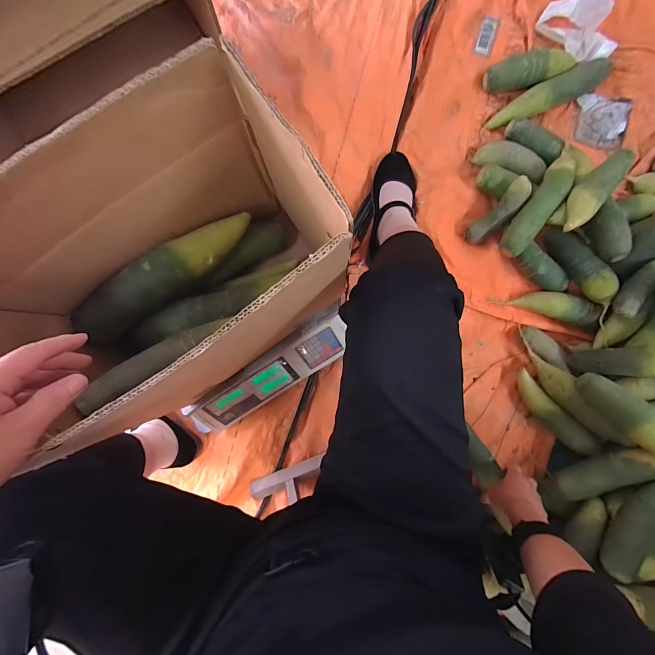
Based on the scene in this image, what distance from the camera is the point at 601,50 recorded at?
71.0 centimetres

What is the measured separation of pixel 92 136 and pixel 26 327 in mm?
235

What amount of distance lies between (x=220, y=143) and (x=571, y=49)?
842 millimetres

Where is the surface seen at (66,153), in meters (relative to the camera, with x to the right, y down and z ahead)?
(-0.206, -0.137, 0.263)

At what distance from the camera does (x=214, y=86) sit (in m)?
0.285

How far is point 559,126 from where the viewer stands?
73.3 centimetres

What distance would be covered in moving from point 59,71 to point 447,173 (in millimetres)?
665

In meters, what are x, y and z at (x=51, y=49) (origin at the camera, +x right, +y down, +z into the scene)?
(-0.292, -0.293, 0.352)

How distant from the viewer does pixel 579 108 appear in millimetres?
732

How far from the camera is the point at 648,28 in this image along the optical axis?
0.760 meters

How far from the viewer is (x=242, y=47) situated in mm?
730

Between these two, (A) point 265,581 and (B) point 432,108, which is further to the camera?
(B) point 432,108

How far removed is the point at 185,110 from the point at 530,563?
62.3 centimetres

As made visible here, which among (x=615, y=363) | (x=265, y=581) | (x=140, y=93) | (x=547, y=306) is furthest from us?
(x=547, y=306)

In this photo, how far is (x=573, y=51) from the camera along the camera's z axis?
0.720 m

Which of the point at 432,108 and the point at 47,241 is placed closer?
the point at 47,241

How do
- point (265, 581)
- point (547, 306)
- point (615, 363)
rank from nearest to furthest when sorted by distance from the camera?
point (265, 581) < point (615, 363) < point (547, 306)

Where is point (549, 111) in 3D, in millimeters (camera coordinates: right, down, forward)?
(492, -480, 739)

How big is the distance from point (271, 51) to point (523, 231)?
0.643m

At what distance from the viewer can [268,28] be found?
68.9 centimetres

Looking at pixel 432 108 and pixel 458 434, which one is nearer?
pixel 458 434

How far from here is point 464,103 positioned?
0.725 meters

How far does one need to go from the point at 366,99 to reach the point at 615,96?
553mm
